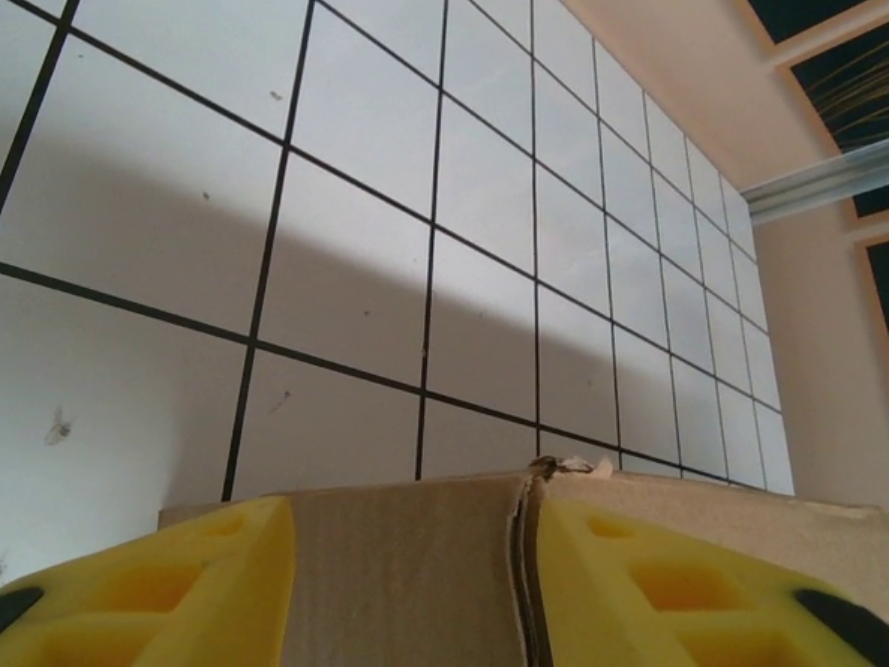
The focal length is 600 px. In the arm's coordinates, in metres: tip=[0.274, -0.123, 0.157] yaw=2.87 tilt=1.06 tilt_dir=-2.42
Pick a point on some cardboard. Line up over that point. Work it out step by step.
Cardboard: at (417, 570)
Spot straight below the gripper: (102, 526)
Offset right in the image: about 0.015 m
Offset up in the image: about -0.007 m
Image right, in the arm's axes = (cos(yaw), sin(yaw)) = (cos(2.87), sin(2.87)) = (-0.963, 0.268)
Image up, in the arm's axes = (-sin(yaw), cos(yaw)) = (-0.268, -0.963)
Move = offset right * image right + offset up * image up = 0.015 * (-0.963, 0.268) + (-0.007) * (-0.268, -0.963) = (-0.013, 0.011) m
Goal = tip + move = (0.274, -0.123) + (-0.013, 0.011) = (0.261, -0.112) m
Length of the move = sqrt((-0.013)^2 + 0.011^2) = 0.017 m
Lined up to begin with (within 0.02 m)? 0.017 < 0.02, so yes
